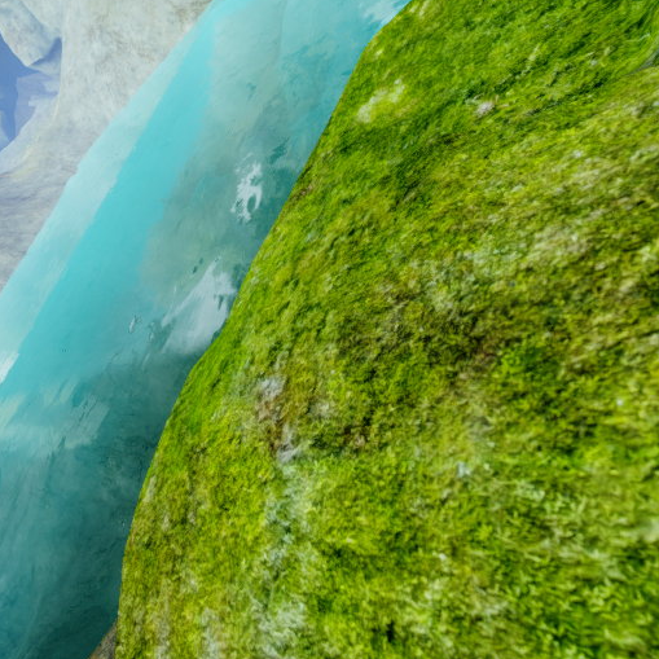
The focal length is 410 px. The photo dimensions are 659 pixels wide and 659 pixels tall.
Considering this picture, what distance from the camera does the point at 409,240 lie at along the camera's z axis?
0.99 m

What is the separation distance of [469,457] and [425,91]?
4.68 feet

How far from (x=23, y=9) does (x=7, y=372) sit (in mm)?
38827

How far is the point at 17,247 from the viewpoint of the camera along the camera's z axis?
28.3 metres

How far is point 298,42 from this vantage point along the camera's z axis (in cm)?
2115

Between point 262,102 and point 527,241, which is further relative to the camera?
point 262,102

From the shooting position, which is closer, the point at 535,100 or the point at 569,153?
the point at 569,153

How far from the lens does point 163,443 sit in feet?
4.85

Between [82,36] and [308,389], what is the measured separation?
45486mm

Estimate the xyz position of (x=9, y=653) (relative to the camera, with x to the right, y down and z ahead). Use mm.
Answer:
(-15293, 15494, 21427)

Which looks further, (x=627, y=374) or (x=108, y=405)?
(x=108, y=405)

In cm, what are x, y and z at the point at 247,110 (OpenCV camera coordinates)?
(-533, -1448, 2704)

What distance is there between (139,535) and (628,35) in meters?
2.06

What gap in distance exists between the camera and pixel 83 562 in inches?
811

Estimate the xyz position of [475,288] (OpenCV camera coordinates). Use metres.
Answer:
(0.29, -0.08, 0.81)

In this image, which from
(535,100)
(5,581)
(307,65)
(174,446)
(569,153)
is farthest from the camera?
(5,581)

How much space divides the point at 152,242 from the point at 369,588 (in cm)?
2797

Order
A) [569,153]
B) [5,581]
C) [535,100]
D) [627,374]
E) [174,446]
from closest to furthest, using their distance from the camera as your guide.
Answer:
[627,374] → [569,153] → [535,100] → [174,446] → [5,581]

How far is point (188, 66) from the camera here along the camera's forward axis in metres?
31.1

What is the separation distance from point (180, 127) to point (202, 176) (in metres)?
5.84

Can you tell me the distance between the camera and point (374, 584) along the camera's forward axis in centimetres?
78

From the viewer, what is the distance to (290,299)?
1217 millimetres

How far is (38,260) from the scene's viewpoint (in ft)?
91.5
